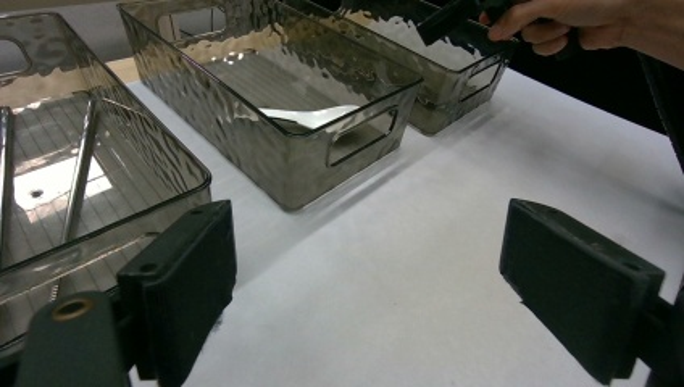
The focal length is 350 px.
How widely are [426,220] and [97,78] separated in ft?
0.973

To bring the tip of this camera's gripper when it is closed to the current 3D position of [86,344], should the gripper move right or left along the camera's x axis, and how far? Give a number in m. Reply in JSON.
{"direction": "left", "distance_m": 0.047}

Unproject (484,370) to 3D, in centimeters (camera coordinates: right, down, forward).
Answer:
(8.7, 10.7, 21.2)

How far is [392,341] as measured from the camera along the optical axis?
0.712 ft

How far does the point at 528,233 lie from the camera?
86 mm

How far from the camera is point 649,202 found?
35.3 cm

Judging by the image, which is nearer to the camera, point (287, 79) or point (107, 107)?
point (107, 107)

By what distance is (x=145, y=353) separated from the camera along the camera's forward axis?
65 millimetres

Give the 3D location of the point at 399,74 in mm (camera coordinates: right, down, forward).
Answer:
(53, -109, 322)

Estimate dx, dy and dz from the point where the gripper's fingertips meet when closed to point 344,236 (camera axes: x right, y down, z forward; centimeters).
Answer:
(-0.8, 2.5, 15.6)

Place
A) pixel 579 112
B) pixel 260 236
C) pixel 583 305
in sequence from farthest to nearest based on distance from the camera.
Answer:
pixel 579 112 > pixel 260 236 > pixel 583 305

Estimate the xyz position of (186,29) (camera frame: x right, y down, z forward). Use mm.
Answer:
(-175, -184, 390)

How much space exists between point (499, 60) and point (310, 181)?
277 mm

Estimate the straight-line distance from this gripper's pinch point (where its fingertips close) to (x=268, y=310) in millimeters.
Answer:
137

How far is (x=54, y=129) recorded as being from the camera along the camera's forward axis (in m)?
0.304

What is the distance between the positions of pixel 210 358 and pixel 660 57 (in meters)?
0.402

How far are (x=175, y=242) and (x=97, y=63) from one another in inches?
10.45

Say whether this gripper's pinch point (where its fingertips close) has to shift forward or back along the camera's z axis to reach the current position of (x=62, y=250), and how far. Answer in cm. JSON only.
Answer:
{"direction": "forward", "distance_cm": 3.3}

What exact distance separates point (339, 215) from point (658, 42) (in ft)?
0.957

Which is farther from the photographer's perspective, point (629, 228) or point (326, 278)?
point (629, 228)

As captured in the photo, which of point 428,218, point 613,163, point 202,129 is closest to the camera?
point 428,218

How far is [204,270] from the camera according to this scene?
0.078m

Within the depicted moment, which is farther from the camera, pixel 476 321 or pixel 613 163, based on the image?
pixel 613 163

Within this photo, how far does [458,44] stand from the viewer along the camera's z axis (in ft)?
1.509

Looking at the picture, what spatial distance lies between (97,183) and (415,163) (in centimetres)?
27.3

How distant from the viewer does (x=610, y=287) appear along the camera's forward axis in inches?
2.59

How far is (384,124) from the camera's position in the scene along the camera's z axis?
1.230 ft
